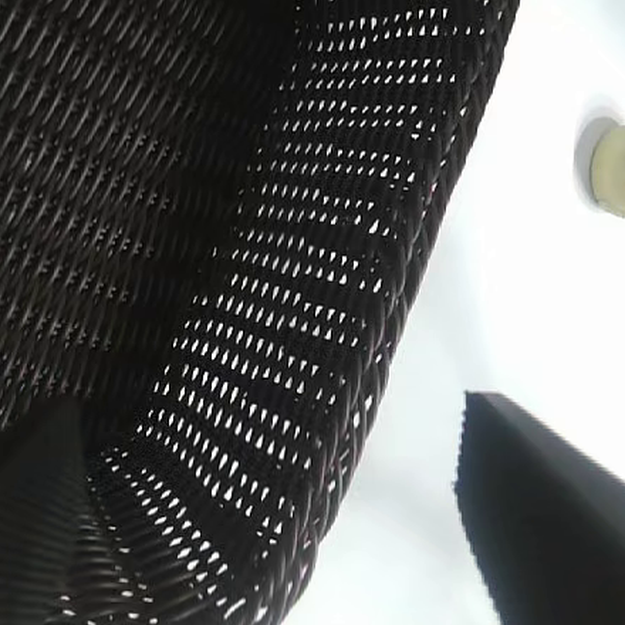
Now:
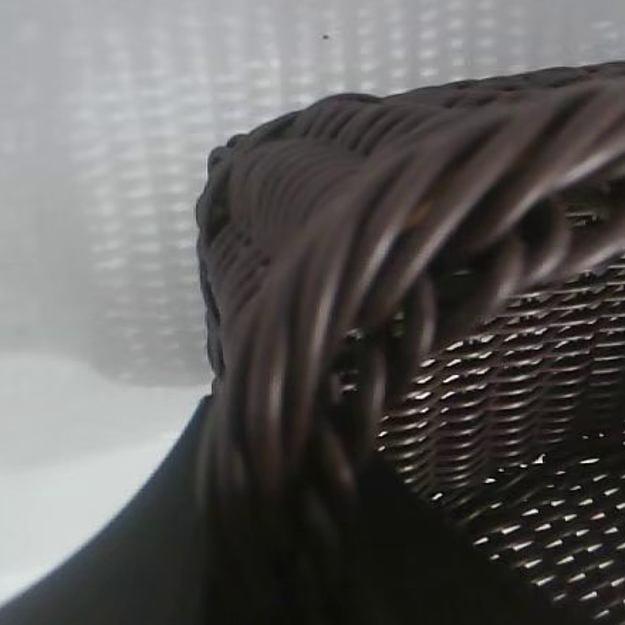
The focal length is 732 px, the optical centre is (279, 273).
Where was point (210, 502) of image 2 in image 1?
on the gripper
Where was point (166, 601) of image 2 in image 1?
on the gripper
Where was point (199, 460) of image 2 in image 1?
on the gripper
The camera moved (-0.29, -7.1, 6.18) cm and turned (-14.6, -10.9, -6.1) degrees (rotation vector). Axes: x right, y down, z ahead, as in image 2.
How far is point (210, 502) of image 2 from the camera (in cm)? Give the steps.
Same point in image 1: it moves with the camera, so can't triangulate
Depth ≈ 8.4 cm
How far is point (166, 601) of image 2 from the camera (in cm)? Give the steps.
Same point in image 1: it moves with the camera, so can't triangulate
Depth ≈ 6.4 cm
